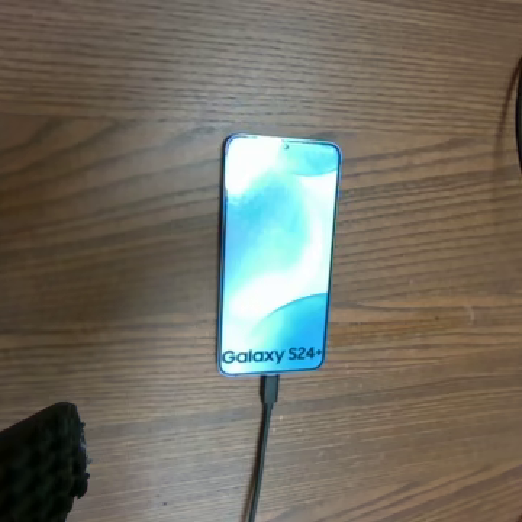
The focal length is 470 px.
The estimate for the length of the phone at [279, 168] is 159 millimetres.
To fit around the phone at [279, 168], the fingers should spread 74 millimetres.
